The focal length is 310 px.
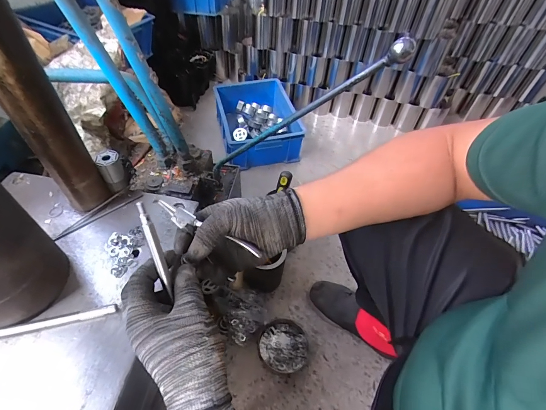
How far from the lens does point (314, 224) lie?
1.276ft

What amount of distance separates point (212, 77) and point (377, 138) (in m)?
0.898

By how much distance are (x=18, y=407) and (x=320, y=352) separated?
0.640 m

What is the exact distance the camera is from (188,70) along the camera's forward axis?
1.436 metres

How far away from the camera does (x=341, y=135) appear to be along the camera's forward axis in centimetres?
137.2

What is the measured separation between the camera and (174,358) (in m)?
0.254

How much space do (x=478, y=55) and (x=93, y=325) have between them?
1.522 m

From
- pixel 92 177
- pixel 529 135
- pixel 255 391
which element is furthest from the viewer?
pixel 255 391

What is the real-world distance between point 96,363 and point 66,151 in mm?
289

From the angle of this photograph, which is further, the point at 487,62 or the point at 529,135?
the point at 487,62

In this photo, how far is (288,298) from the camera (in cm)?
87.5

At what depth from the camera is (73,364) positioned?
34.7 centimetres

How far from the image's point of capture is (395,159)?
1.326ft

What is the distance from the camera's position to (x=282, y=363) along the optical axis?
755 mm

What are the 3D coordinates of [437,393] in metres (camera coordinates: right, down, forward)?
(0.153, 0.179, 0.308)

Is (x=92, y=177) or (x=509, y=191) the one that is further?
(x=92, y=177)

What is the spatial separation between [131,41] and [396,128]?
1231 millimetres

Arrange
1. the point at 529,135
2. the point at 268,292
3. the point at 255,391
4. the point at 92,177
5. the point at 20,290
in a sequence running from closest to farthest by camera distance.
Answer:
the point at 529,135 → the point at 20,290 → the point at 92,177 → the point at 255,391 → the point at 268,292

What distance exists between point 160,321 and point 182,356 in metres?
0.037

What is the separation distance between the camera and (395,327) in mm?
504

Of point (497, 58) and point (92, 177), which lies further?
point (497, 58)

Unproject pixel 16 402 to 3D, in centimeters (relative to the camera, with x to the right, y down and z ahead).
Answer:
(-29.1, 22.4, 31.8)

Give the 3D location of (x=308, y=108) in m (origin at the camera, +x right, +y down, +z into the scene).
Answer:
(0.052, -0.150, 0.481)
